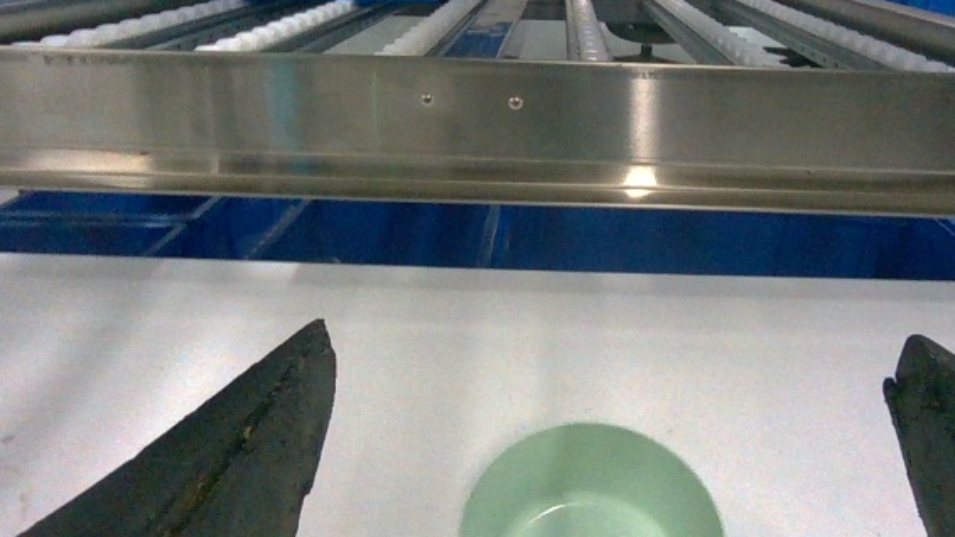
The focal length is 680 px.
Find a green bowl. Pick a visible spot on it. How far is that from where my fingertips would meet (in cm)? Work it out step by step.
Where the fingertips would meet: at (613, 349), depth ≈ 10.1 cm
Green bowl: at (586, 504), depth ≈ 35.3 cm
Forward = object depth - fingertip depth = 35.3 - 10.1 = 25.2 cm
Right of the fingertips ≈ 0.8 cm
Down from the fingertips ≈ 13.9 cm
Distance = sqrt(forward^2 + right^2 + down^2) = sqrt(25.2^2 + 0.8^2 + 13.9^2) = 28.8 cm
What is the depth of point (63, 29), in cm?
70.3
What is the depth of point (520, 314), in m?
0.491
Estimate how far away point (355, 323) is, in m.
0.475
